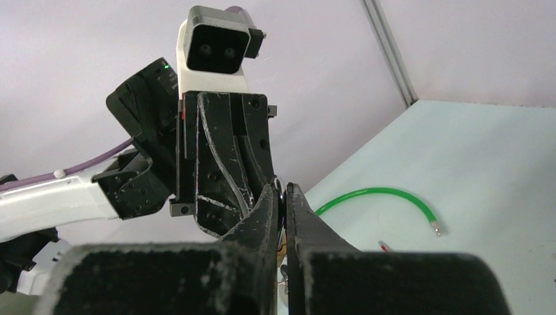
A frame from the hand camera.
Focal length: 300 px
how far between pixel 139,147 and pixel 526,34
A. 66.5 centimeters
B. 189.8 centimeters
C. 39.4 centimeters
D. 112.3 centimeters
A
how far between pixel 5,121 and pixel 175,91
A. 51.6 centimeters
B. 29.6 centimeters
A
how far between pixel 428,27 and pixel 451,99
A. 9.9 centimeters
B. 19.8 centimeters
B
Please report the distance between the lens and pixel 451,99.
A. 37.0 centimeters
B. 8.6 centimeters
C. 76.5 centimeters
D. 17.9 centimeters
C
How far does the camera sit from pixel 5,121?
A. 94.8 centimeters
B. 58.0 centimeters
B
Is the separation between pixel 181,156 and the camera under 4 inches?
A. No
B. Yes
A
